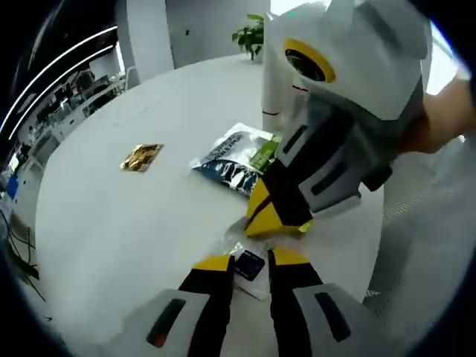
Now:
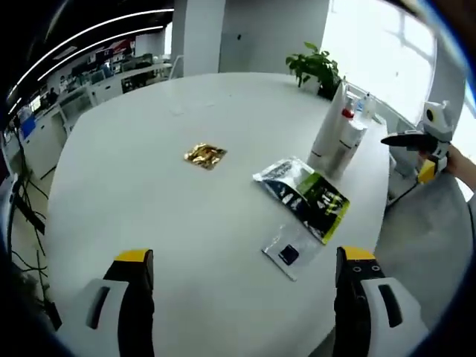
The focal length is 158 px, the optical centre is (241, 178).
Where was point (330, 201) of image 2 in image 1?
hidden
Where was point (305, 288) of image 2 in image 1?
hidden
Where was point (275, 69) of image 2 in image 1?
[227, 51]
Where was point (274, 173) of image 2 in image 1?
[217, 152]
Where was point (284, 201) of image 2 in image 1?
[233, 184]
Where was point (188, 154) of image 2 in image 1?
[125, 162]
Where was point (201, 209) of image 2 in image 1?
[135, 221]
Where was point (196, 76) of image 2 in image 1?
[145, 82]
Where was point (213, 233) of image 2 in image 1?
[148, 248]
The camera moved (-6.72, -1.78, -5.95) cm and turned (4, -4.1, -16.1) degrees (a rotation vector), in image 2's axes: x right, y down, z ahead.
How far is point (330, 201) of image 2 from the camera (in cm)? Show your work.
Same point in image 1: hidden, so can't triangulate
Depth ≈ 24.5 cm
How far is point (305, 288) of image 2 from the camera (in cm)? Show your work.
Same point in image 1: hidden, so can't triangulate
Depth ≈ 14.8 cm
